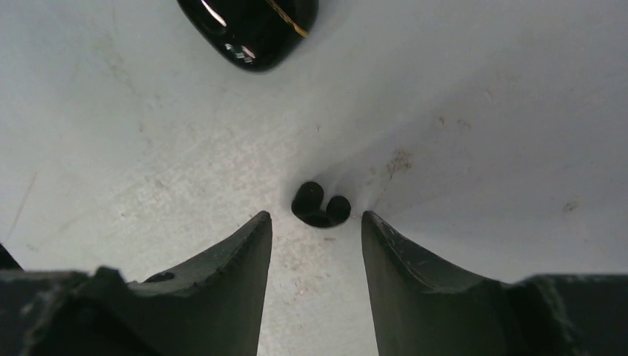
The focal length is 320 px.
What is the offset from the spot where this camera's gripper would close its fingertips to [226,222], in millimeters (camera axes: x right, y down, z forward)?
(-48, 6, 22)

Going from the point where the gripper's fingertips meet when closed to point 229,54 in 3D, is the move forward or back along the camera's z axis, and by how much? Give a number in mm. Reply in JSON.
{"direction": "back", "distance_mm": 29}

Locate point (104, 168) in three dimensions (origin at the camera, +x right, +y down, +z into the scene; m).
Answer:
(-0.120, -0.005, 0.178)

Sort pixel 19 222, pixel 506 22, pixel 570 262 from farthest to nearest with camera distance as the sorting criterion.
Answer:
pixel 19 222 > pixel 570 262 > pixel 506 22

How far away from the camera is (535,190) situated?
0.429ft

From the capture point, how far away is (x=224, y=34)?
0.116m

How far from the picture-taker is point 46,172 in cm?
18.9

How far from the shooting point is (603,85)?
114mm

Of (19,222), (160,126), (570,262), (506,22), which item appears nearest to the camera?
(506,22)

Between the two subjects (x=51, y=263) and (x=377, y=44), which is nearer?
(x=377, y=44)

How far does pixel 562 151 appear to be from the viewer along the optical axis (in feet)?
0.405

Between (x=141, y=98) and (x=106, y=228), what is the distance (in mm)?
90

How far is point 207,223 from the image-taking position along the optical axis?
0.572 ft

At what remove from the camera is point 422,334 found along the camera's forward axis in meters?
0.062

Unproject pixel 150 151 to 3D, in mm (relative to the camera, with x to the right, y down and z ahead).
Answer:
(-88, -14, 167)

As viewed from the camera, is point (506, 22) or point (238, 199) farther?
point (238, 199)

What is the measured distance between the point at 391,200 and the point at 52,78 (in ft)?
0.607

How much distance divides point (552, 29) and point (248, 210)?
0.148 metres

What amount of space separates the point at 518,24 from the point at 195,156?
0.149 m

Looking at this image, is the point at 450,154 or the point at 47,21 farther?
the point at 47,21

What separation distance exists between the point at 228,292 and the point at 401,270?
0.043 m

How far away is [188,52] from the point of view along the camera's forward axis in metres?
0.145

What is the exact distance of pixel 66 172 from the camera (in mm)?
186

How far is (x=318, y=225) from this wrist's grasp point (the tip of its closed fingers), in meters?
0.007

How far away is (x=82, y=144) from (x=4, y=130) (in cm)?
5.5

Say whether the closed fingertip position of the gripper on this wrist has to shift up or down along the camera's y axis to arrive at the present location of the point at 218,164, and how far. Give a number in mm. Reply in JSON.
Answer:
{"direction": "up", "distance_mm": 25}

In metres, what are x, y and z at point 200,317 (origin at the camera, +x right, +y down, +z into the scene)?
(-0.022, 0.027, 0.061)
